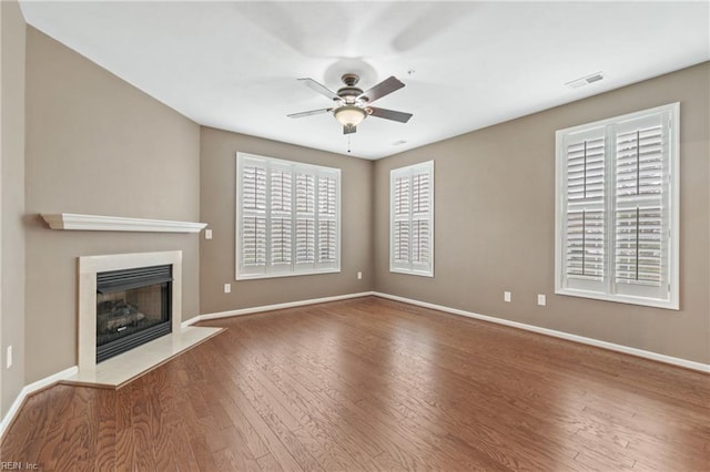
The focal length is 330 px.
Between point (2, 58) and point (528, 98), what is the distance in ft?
14.9

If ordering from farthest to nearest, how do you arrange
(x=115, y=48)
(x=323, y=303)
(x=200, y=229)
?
(x=323, y=303) → (x=200, y=229) → (x=115, y=48)

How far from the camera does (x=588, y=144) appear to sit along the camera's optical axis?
3.63 metres

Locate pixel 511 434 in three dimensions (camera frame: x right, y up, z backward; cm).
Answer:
(96, -121, -198)

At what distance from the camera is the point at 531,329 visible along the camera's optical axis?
13.5ft

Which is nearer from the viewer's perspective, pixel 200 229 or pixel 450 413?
pixel 450 413

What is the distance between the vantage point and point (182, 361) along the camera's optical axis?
10.2 ft

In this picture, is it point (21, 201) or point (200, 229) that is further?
point (200, 229)

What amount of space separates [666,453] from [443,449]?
1242mm

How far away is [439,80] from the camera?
325 cm

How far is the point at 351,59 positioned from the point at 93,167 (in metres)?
2.52

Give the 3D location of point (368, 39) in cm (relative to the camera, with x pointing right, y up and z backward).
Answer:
(11, 156, -258)

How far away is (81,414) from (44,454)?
16.7 inches

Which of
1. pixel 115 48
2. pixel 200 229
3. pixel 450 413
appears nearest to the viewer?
pixel 450 413

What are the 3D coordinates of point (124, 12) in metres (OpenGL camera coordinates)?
(-1.61, 1.57, -2.28)

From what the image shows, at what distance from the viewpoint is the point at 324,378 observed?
2.77m

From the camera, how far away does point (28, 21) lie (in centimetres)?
241

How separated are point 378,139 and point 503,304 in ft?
10.0

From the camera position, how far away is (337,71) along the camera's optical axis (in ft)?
10.0

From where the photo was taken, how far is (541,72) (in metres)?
3.11

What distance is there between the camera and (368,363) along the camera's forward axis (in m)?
3.09

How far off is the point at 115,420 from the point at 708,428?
3.81 metres

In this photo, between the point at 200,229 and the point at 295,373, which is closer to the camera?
the point at 295,373
